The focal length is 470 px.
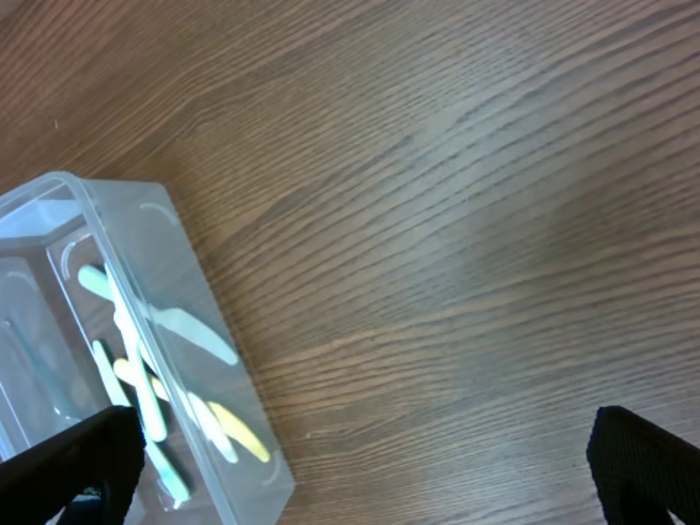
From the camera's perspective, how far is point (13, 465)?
68mm

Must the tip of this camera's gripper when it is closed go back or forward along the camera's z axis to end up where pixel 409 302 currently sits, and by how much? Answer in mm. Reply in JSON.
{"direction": "forward", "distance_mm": 257}

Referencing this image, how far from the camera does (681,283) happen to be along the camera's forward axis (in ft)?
0.951

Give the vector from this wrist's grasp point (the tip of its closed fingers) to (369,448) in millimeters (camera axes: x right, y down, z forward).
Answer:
(15, 118, 293)

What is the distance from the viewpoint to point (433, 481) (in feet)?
1.227

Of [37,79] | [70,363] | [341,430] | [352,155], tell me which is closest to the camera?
[352,155]

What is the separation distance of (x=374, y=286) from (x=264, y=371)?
12.7 centimetres

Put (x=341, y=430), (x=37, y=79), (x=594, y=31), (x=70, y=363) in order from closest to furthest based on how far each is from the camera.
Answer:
(x=594, y=31) → (x=341, y=430) → (x=37, y=79) → (x=70, y=363)

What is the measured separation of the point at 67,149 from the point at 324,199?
10.04 inches

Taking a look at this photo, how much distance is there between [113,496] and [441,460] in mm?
324

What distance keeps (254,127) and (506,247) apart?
0.685ft

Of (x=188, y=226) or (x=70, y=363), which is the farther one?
(x=70, y=363)

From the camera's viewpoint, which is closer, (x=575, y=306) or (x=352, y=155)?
(x=575, y=306)

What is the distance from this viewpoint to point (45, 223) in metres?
0.409

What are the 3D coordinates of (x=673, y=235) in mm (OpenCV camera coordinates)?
(200, -17, 287)

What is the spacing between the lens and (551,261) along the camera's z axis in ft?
1.027

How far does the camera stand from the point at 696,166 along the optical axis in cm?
27.6

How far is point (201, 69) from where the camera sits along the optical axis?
37.2cm

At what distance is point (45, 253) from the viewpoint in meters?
0.457

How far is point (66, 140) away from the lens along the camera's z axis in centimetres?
43.1

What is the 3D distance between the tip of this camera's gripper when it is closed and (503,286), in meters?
0.256

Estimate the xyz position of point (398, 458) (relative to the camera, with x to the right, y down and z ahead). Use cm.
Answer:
(4.0, 15.8, 38.0)

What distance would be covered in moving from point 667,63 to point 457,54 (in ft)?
0.404

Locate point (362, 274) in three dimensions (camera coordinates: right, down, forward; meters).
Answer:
(0.010, 0.009, 0.360)

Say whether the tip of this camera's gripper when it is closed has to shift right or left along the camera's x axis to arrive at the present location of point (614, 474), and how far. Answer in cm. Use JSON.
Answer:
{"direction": "right", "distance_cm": 4.7}

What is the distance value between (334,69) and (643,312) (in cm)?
26.6

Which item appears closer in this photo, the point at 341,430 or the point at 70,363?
the point at 341,430
